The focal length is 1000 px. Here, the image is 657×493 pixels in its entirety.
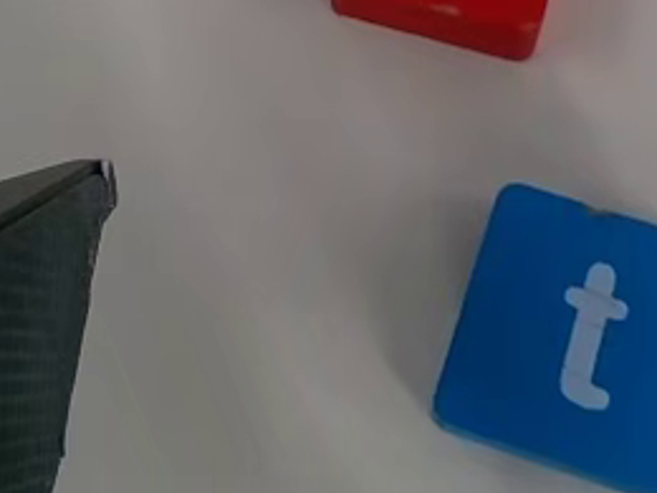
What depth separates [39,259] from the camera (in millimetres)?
87

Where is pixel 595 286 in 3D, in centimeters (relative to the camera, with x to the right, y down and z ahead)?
(3.6, 0.5, 13.6)

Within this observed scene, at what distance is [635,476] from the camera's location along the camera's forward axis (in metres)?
0.128

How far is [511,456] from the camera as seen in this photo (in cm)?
14.1

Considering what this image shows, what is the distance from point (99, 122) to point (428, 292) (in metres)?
0.063

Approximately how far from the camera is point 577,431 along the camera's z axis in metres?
0.131

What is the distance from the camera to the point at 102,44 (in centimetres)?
17.5

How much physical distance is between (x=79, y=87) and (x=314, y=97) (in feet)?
0.133

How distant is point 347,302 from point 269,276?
0.013 meters

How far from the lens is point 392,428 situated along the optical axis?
0.146m

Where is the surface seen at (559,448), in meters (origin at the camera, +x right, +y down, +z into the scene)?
(0.030, 0.026, 0.131)

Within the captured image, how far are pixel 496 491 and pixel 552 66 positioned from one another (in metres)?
0.068

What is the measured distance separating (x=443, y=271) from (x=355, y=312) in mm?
15

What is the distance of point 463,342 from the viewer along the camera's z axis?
137 mm

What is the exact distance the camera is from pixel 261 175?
165mm

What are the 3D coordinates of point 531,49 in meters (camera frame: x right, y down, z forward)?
(0.034, -0.032, 0.160)

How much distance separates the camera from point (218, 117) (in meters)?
0.169

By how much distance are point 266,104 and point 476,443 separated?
66mm
